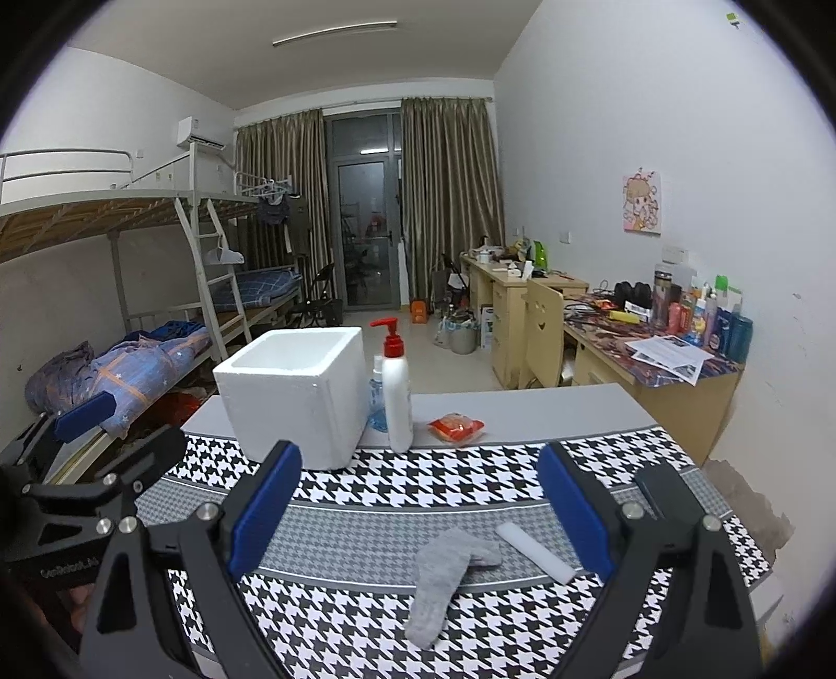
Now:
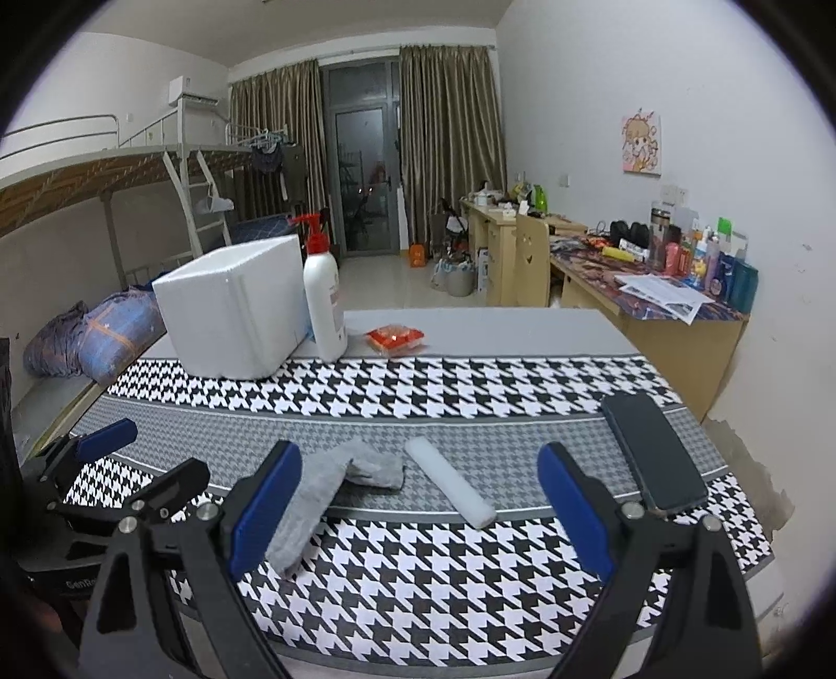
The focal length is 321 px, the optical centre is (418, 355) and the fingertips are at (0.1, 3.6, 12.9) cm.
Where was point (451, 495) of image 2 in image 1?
[540, 563]
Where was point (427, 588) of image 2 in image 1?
[537, 632]
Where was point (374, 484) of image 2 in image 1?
[483, 565]
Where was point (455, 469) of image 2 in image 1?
[539, 543]
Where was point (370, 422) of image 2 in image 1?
[458, 510]
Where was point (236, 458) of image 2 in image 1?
[340, 552]
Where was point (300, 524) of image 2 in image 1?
[437, 606]
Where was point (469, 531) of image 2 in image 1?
[558, 587]
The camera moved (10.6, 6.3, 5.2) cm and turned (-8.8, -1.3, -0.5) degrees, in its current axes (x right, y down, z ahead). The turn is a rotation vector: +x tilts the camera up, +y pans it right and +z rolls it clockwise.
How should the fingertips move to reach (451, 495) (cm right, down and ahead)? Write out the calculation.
Same point in image 1: (540, 563)
Lens distortion: too large to triangulate
Estimated depth ≈ 23.9 cm
Right of the camera ≈ 2.7 cm
Down from the camera ≈ 11.2 cm
Offset = (right, down, depth) - fingertips = (2.7, 11.2, 23.9) - (0.1, 3.6, 12.9) = (2.6, 7.6, 11.0) cm
If I closed now, would that point be between the fingertips? no
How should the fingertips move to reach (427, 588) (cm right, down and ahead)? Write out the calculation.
Same point in image 1: (537, 632)
Lens distortion: too large to triangulate
Estimated depth ≈ 17.8 cm
Right of the camera ≈ 0.6 cm
Down from the camera ≈ 16.0 cm
Offset = (right, down, depth) - fingertips = (0.6, 16.0, 17.8) - (0.1, 3.6, 12.9) = (0.5, 12.4, 4.9) cm
If I closed now, would that point be between the fingertips? no
